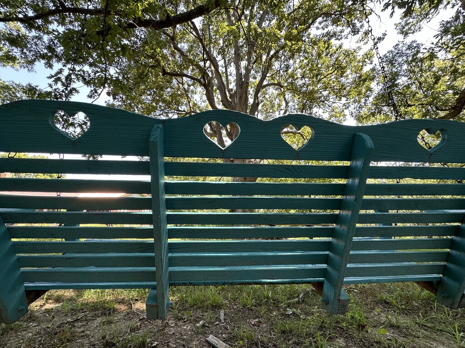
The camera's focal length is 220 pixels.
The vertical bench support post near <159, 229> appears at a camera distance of 71.7 cm.
